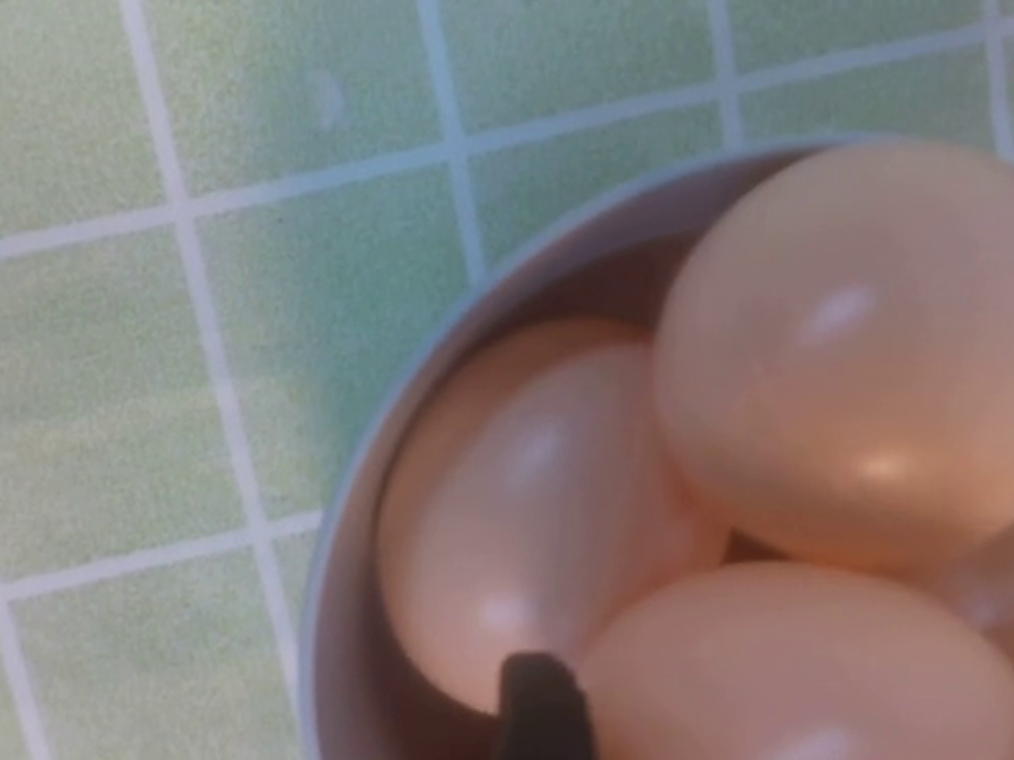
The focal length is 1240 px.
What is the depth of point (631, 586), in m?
0.146
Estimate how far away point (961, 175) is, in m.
0.126
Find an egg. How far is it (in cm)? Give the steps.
Location: (850, 339)
Edges: (847, 146), (847, 565)
Apparent size = 565 − 146 = 419 px
True size ≈ 4.4 cm
Depth = focal length × true size ÷ apparent size = 1240 × 4.4 ÷ 419 = 13.0 cm
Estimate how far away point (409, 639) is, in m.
0.159
